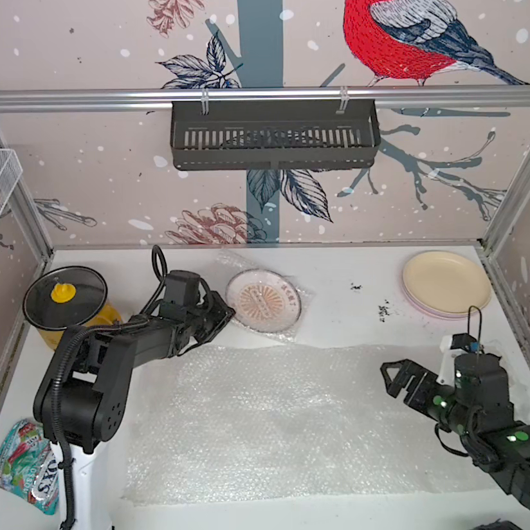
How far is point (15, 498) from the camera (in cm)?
82.5
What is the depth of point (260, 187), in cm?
115.6
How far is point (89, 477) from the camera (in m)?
0.583
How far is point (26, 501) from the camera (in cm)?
82.2
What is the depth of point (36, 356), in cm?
101.9
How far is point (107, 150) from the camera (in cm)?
106.7
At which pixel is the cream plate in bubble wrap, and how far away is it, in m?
(439, 280), 1.138 m
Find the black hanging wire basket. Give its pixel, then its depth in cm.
(343, 134), 95.8 cm
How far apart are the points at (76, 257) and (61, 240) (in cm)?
6.7
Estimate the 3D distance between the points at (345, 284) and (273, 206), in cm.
26.9
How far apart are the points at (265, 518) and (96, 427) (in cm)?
42.3
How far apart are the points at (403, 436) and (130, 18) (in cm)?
93.7
